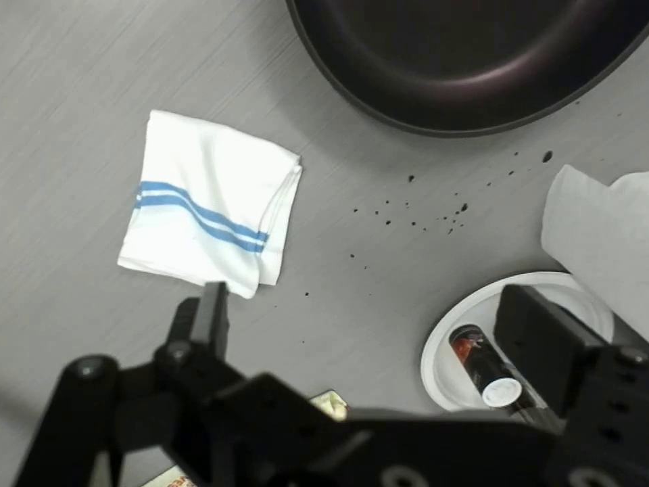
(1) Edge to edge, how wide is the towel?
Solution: Around 150 millimeters.
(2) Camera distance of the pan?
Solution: Around 433 millimeters.
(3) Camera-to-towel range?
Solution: Around 462 millimeters.
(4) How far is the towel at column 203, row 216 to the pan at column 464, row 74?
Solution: Around 263 millimeters.
